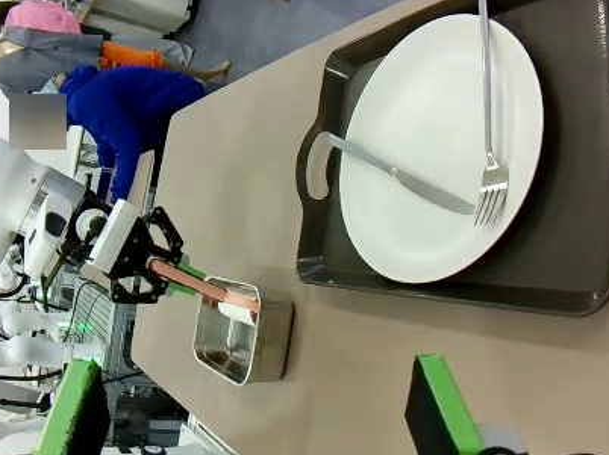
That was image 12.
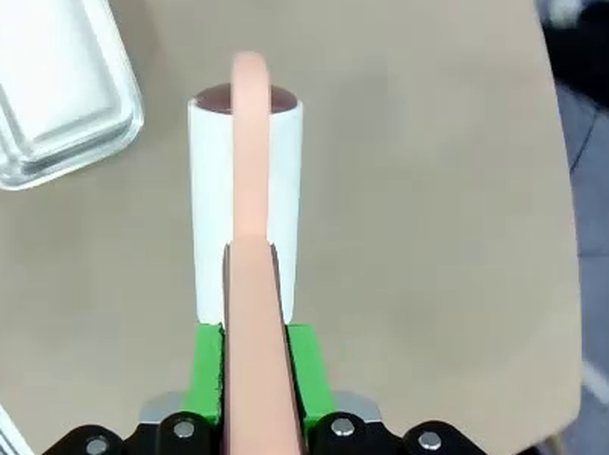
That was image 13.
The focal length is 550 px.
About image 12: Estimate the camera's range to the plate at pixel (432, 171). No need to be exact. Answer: 51 centimeters.
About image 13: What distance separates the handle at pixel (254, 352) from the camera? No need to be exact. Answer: 14 centimeters.
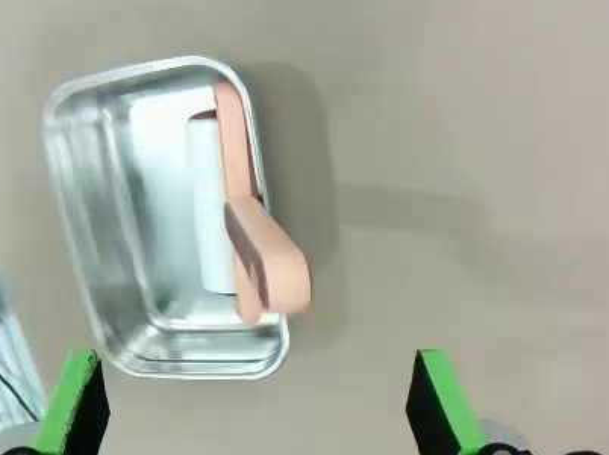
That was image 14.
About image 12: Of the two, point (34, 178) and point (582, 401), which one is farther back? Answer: Point (34, 178).
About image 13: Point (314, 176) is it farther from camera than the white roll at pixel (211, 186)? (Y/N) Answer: Y.
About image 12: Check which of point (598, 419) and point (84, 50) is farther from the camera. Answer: Point (84, 50).
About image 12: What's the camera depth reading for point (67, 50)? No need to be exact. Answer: 282 centimeters.
